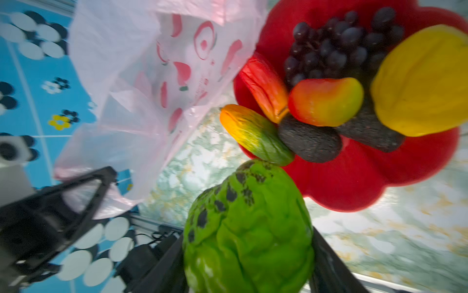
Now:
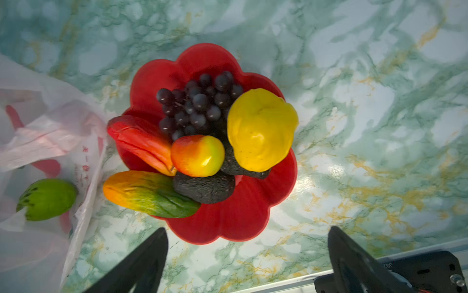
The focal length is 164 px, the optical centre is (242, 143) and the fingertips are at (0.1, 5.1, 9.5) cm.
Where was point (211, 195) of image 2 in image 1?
[314, 151]
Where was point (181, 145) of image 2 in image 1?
[310, 85]
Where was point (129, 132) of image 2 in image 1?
[254, 66]
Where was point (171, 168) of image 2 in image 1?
[278, 113]
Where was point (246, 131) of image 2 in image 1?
[418, 78]
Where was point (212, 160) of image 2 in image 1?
[349, 106]
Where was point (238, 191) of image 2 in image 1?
[339, 158]
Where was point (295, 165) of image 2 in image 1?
[452, 146]
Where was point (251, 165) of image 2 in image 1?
[405, 122]
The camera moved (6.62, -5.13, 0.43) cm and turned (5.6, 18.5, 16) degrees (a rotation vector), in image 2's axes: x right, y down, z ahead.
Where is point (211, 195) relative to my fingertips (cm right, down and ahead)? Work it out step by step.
In image 1: (314, 151)
Lens distortion: small
With the camera's turn undone = (314, 151) rotated by (-5.6, -18.5, -16) degrees = (259, 154)
Shift in x = 259 - 211 = 48 px
Pixels from centre = 259 - 242 = 17 px
Depth = (focal length × move right - pixels from centre × move ahead) / shift = (164 × 6.62 - 17 × 0.43) / 48 = (1085.68 - 7.31) / 48 = 1078.37 / 48 = 22.5 cm
Right of the camera ≈ -4.3 cm
Down from the camera ≈ 6.7 cm
From the fingertips = (right, down, depth) - fingertips = (-4.3, 6.7, 22.5) - (0.1, 5.1, 9.5) = (-4.4, 1.6, 13.0) cm
Between the fingers? no
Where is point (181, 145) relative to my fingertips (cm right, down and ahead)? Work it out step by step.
In image 1: (310, 85)
Lens distortion: small
With the camera's turn undone = (310, 85) rotated by (-5.6, -18.5, -16) degrees = (239, 97)
Shift in x = 239 - 181 = 58 px
Pixels from centre = 239 - 242 = -3 px
Depth = (focal length × move right - pixels from centre × move ahead) / shift = (164 × 6.62 - (-3) × 0.43) / 58 = (1085.68 - (-1.29)) / 58 = 1086.97 / 58 = 18.7 cm
Right of the camera = (x - centre x) × depth / focal length = (181 - 242) × 18.7 / 164 = -7.0 cm
Down from the camera = (y - centre y) × depth / focal length = (145 - 143) × 18.7 / 164 = 0.2 cm
From the fingertips = (right, down, depth) - fingertips = (-7.0, 0.2, 18.7) - (0.1, 5.1, 9.5) = (-7.1, -4.9, 9.2) cm
Between the fingers? no
